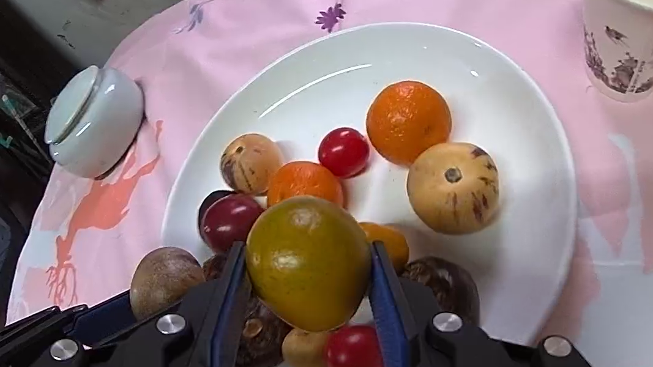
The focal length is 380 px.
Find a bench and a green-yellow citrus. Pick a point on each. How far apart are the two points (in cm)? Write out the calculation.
Bench: pixel (622, 248), depth ≈ 13.4 cm
Green-yellow citrus: pixel (307, 263), depth ≈ 10.0 cm
Difference across the image ≈ 15.5 cm
Depth difference = 13.4 − 10.0 = 3.4 cm
Distance = √(difference across the image² + depth difference²) = √(15.5² + 3.4²) = 15.9 cm
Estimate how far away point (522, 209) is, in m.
0.167
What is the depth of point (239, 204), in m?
0.205
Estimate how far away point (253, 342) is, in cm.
18.0
